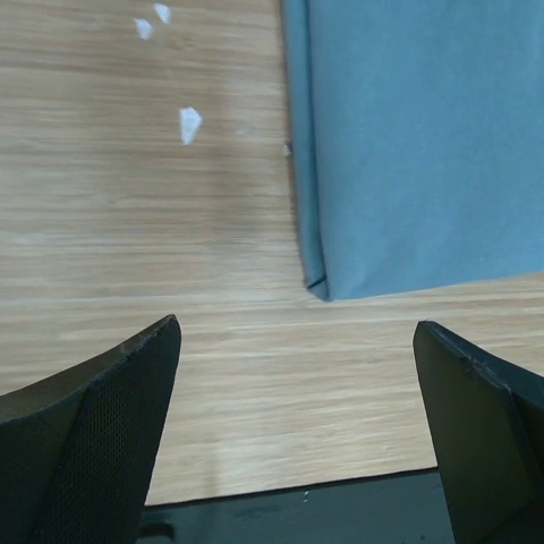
Robot, how far forward along the approach axis is the blue cloth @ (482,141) from your fingertips? [millimeters] Tell me briefly. -> Roughly 111 mm ahead of the tips.
how far sideways is the small white fleck @ (144,27) from the tool tip
[millimeters] Tell me briefly. -> My estimate is 65 mm left.
After going 50 mm forward, am I still short of the small white fleck @ (144,27)? -> yep
State whether the blue cloth appears left or right of the gripper. Tell me briefly. -> Should be right.
